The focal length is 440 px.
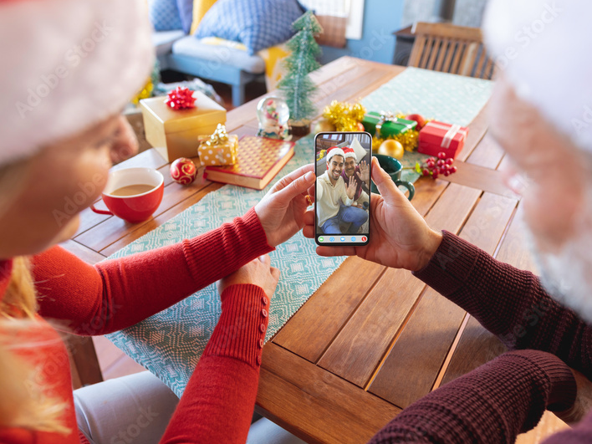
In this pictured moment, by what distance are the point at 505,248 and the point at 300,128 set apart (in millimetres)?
649

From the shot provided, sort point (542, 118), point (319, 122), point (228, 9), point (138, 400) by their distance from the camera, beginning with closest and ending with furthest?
point (542, 118), point (138, 400), point (319, 122), point (228, 9)

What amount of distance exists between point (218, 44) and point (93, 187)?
322 centimetres

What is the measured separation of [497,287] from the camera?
0.67 meters

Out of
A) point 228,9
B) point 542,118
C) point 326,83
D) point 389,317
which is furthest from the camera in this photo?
point 228,9

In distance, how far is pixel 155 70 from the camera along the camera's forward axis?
2.57 metres

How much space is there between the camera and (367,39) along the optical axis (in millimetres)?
3620

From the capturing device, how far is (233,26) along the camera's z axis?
3282 mm

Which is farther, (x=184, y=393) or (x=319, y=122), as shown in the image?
(x=319, y=122)

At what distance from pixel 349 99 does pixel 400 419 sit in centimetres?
118

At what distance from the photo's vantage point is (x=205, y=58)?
11.0 feet

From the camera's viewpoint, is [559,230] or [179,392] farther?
[179,392]

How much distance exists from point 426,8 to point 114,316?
3274mm

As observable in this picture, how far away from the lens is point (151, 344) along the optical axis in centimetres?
67

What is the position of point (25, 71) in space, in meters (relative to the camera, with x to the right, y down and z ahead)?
(-0.19, -0.10, 0.30)

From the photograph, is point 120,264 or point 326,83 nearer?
point 120,264

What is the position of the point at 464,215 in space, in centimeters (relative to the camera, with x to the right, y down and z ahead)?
(36, -2, 94)

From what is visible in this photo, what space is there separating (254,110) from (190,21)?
9.03 feet

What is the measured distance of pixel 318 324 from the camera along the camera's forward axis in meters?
0.67

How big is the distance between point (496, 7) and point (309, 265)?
533 millimetres

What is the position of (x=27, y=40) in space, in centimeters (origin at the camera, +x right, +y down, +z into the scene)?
(-19, -13, 29)

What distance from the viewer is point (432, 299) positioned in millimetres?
728

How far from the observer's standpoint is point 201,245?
756 mm
